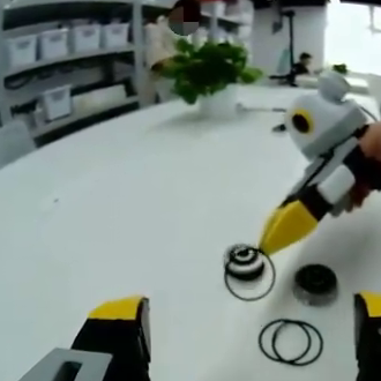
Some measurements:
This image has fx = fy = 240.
The segment joining point (238,225) and the metal wheel at pixel (244,262) has a length of 87 millimeters.
Out of point (238,225) and the metal wheel at pixel (244,262), closest to the camera is the metal wheel at pixel (244,262).
Along the camera's viewing axis, point (126,252) is 301 millimeters out.
From where the picture was taken, point (154,176) is about 491 millimeters away.
